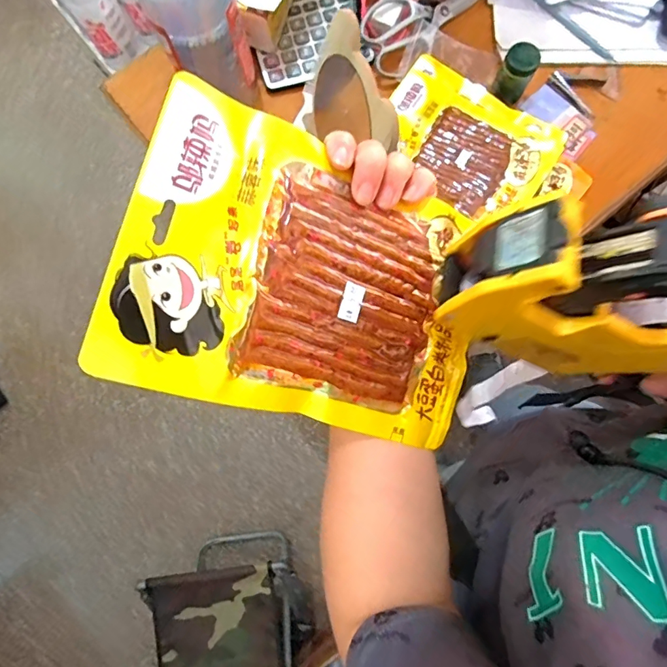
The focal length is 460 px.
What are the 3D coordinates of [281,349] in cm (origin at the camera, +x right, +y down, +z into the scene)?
(-2.8, 0.9, 24.8)

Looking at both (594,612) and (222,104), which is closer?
(594,612)

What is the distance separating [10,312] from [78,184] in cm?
45.2

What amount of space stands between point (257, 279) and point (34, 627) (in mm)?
1406

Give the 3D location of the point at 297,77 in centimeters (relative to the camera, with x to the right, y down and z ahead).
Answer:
(-4.8, -34.2, 60.8)

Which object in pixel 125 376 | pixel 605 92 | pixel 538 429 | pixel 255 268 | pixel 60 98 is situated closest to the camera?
pixel 125 376

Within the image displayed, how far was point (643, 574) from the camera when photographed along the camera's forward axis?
0.18m

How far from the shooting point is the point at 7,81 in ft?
4.93

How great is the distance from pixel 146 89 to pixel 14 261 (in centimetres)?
102.4

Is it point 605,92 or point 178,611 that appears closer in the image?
point 605,92

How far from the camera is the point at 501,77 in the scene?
60.7 cm

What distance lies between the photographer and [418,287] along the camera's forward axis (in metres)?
0.28

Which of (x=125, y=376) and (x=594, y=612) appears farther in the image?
(x=125, y=376)

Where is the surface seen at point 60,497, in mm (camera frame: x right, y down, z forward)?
(-748, 449, 1247)

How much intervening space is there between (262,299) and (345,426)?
0.09 m

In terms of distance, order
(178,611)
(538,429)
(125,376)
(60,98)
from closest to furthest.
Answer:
1. (125,376)
2. (538,429)
3. (178,611)
4. (60,98)

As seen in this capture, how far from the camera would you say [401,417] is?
28.5 centimetres

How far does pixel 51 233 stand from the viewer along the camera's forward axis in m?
1.42

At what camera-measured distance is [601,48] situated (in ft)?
2.01

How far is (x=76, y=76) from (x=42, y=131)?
0.700 feet

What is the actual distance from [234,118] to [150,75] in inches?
20.21

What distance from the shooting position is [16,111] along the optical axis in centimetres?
148.6

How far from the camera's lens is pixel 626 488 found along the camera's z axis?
9.13 inches
